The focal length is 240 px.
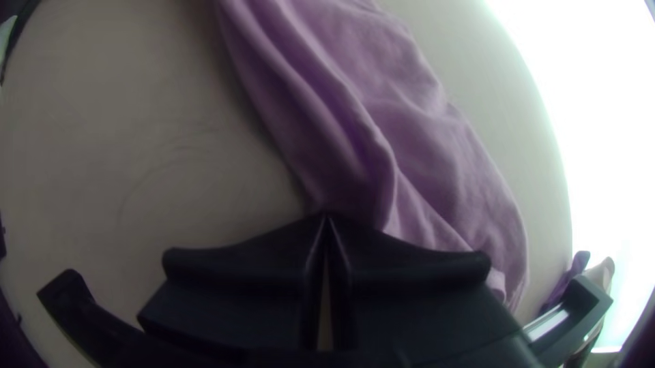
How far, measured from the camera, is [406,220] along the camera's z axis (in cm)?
11.1

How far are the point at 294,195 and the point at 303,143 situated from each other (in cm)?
2.4

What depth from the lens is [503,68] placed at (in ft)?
0.621

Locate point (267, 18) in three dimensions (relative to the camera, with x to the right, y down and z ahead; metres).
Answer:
(-0.033, -0.076, 0.110)

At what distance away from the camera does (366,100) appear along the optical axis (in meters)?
0.122

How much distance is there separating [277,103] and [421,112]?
0.080 meters

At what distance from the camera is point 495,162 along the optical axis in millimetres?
150

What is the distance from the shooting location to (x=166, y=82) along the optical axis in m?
0.095

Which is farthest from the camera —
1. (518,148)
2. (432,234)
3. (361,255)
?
(518,148)

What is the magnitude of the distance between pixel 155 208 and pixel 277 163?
0.062 meters

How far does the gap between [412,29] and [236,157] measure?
0.152 m

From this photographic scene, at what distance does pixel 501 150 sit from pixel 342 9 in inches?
6.48

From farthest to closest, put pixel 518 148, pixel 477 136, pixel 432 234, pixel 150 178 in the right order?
pixel 518 148 → pixel 477 136 → pixel 432 234 → pixel 150 178

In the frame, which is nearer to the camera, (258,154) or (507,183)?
(258,154)

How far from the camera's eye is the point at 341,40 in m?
0.127

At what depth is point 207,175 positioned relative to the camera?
0.306 feet

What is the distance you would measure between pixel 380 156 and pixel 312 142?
31 millimetres

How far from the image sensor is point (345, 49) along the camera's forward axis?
0.127m

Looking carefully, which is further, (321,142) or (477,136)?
(477,136)

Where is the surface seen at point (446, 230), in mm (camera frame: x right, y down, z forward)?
(67, 42, 116)

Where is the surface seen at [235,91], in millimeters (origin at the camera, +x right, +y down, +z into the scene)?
(-45, -31, 104)

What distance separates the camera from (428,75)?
0.137m

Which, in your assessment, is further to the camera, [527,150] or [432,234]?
[527,150]
